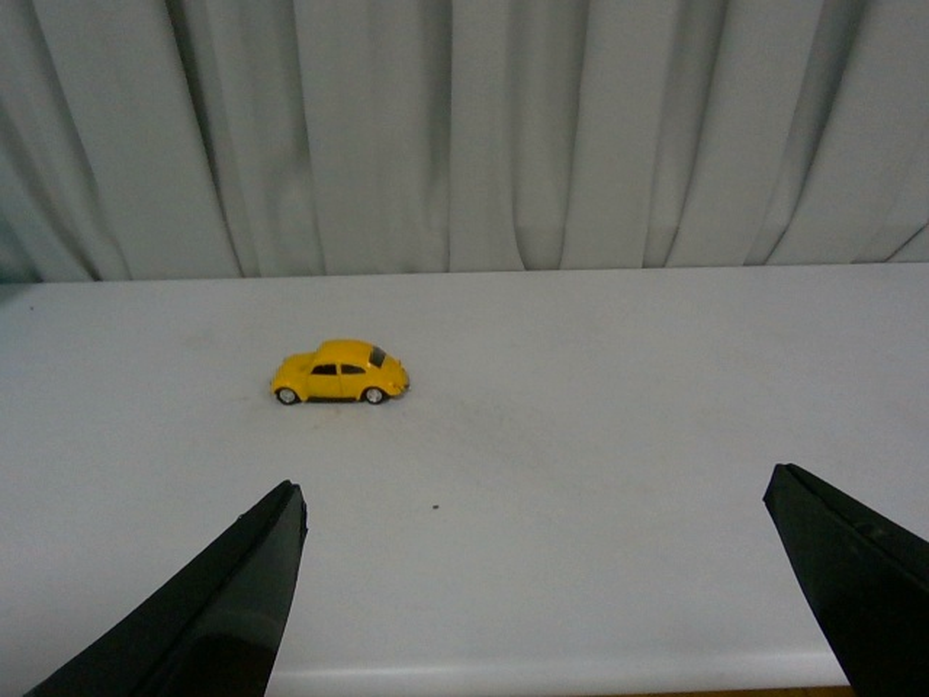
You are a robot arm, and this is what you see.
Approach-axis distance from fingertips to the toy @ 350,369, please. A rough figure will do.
35 cm
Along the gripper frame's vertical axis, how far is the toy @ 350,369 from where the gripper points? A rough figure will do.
down 19 cm
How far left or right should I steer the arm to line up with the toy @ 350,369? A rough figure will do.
left 11 cm
